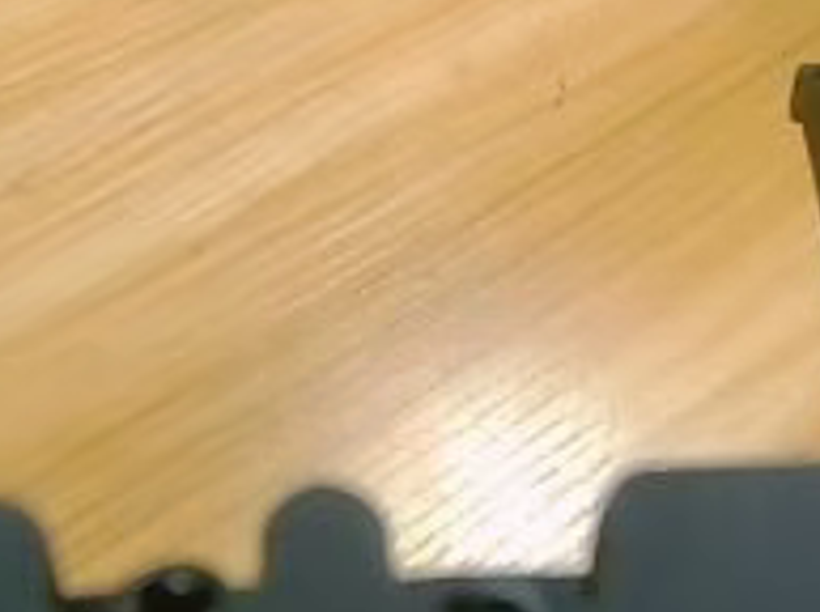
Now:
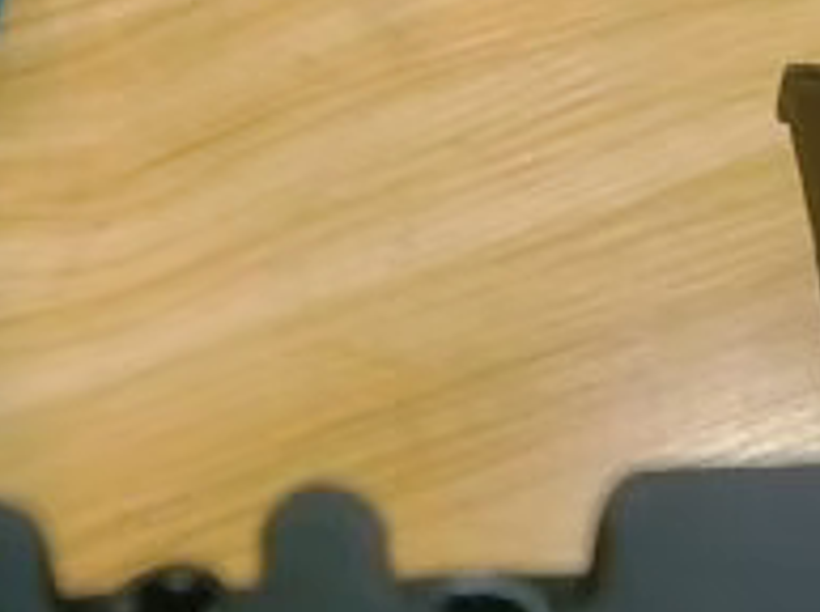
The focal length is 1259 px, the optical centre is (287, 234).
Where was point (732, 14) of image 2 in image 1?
[291, 8]
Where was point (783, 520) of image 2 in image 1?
on the gripper
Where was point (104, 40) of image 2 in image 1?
out of view
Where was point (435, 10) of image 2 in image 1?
out of view
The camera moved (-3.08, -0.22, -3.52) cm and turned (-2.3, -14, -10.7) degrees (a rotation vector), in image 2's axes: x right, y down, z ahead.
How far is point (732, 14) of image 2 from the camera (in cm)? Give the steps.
In image 1: (291, 8)
Lens distortion: small
Without the rotation = (291, 8) rotated by (2.3, 14, 10.7) degrees = (654, -19)
Parallax in x = 654 − 732 = -78 px
Pixels from centre = 654 − 287 = 367 px
Depth = (focal length × move right − pixels from centre × move ahead) ÷ parallax = (1259 × (-3.08) − 367 × (-3.52)) ÷ (-78) = (-3877.72 − (-1291.84)) ÷ (-78) = -2585.88 ÷ (-78) = 33.2 cm
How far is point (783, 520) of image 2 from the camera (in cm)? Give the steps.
In image 1: it moves with the camera, so can't triangulate
Depth by eye ≈ 5.6 cm
